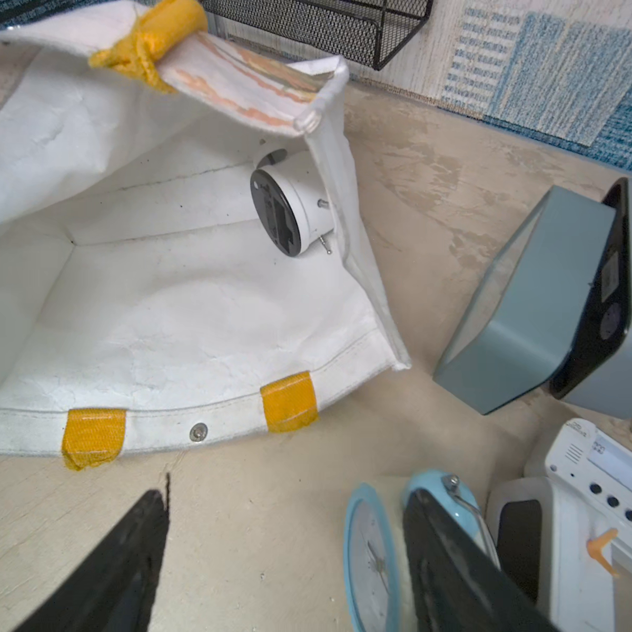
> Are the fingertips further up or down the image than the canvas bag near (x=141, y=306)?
In the image, the fingertips appear further down.
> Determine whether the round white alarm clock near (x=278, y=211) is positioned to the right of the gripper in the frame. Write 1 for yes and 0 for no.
0
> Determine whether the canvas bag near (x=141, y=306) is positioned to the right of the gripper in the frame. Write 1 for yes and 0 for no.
0
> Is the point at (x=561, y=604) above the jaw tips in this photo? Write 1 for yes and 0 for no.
0.
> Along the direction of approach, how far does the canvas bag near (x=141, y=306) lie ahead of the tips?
Around 230 mm to go.
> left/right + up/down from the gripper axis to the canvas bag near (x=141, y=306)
It's 135 mm left and 53 mm down.
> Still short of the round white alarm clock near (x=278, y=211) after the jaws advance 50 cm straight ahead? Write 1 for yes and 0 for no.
0
